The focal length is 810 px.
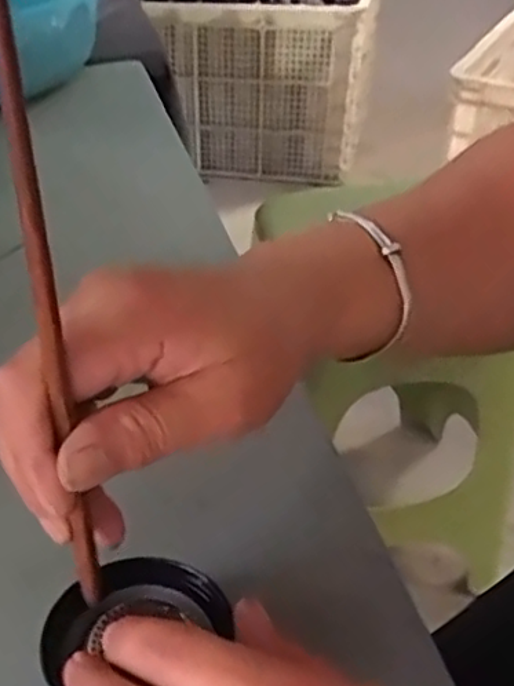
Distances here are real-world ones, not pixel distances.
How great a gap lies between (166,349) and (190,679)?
0.10 metres

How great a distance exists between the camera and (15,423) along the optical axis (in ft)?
0.79

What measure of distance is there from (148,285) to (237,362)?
39 mm

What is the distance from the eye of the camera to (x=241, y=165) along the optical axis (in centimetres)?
202.5

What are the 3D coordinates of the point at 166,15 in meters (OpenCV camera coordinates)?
(-0.207, -0.719, 1.864)

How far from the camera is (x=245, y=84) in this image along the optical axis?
6.432ft

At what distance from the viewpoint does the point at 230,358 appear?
0.27 meters

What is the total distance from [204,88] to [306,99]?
0.24 meters

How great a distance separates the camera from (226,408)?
26.5 centimetres

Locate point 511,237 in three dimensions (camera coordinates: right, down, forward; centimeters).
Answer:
(11.3, -4.6, 38.8)

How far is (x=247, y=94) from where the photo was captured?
6.517 ft

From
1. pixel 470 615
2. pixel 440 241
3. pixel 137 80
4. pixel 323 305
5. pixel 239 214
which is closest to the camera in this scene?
pixel 323 305

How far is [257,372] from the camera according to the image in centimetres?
27.3

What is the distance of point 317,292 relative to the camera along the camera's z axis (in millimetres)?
311

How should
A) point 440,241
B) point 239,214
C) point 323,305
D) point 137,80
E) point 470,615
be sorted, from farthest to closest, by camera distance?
point 239,214 → point 137,80 → point 470,615 → point 440,241 → point 323,305

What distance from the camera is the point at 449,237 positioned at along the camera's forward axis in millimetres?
370

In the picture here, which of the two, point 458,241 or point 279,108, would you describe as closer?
point 458,241

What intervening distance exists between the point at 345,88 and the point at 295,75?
0.407ft

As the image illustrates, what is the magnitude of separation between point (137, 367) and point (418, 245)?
0.16 meters

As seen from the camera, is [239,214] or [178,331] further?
[239,214]

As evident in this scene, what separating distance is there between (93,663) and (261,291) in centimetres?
14.0

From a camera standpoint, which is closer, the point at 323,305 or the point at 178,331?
the point at 178,331

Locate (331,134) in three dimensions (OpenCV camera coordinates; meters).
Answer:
(0.169, -0.490, 2.024)
